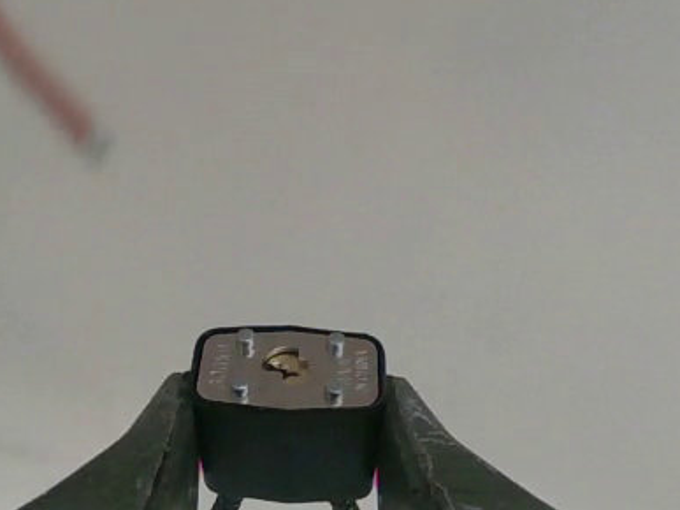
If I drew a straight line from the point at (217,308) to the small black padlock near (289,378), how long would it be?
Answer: They're about 20.2 centimetres apart.
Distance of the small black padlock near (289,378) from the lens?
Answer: Close to 12.8 centimetres.
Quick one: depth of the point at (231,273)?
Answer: About 32.3 centimetres.
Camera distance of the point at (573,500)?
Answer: 33.1 centimetres from the camera.
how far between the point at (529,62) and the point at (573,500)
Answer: approx 18.8 centimetres
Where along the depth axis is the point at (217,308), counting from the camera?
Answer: Its depth is about 32.4 centimetres.
